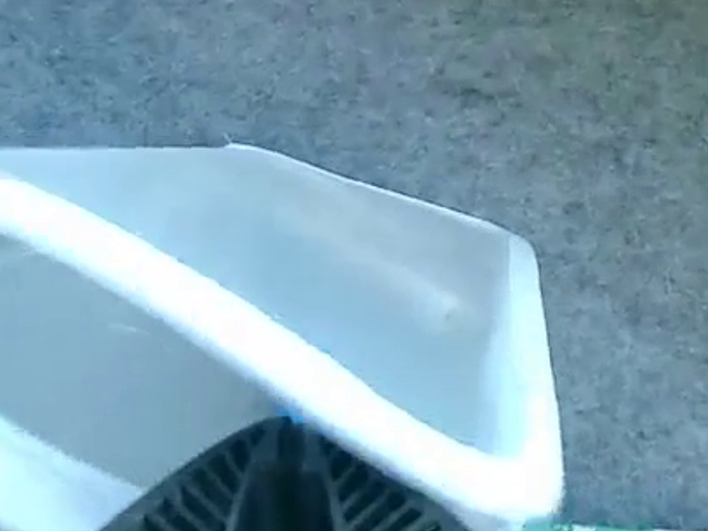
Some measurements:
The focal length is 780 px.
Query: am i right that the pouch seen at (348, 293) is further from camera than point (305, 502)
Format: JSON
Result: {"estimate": true}
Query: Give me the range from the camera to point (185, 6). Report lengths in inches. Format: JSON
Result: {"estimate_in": 12.5}
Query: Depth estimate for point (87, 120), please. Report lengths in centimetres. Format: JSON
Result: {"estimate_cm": 29.9}
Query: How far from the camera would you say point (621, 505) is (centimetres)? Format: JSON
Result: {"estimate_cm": 23.1}
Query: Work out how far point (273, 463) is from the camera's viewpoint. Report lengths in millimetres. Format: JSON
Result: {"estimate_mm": 113}
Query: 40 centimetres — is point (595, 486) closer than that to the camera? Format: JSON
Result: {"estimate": true}
